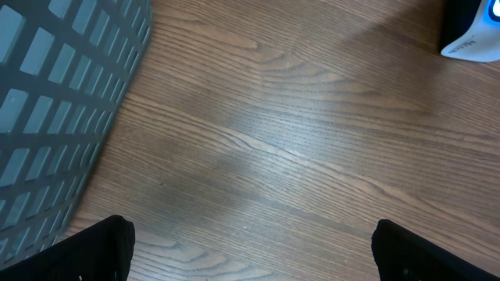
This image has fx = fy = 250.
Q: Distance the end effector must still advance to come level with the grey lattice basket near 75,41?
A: 11.0 centimeters
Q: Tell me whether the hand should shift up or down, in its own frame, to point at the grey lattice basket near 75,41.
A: up
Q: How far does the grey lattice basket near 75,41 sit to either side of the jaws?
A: 11.7 centimeters left
